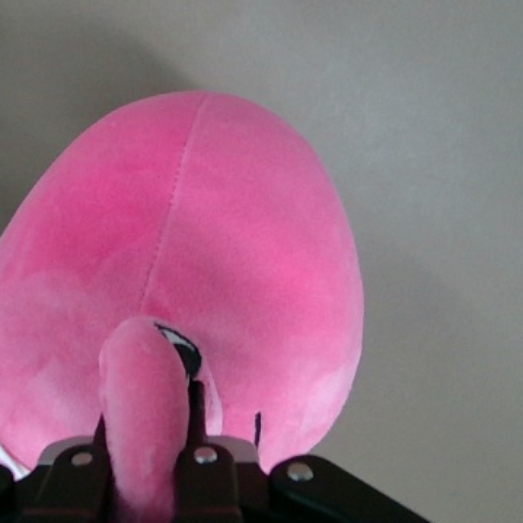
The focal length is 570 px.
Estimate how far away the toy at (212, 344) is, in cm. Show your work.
True span ≈ 13.3 cm
Endpoints: (22, 203), (327, 430)
Apparent span = √((327 − 22)² + (430 − 203)²) = 380 px
Depth = focal length × true span ÷ apparent span = 570 × 13.3 ÷ 380 = 19.9 cm
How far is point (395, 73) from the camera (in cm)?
42.8
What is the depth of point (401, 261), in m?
0.456
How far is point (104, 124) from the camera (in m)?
0.223
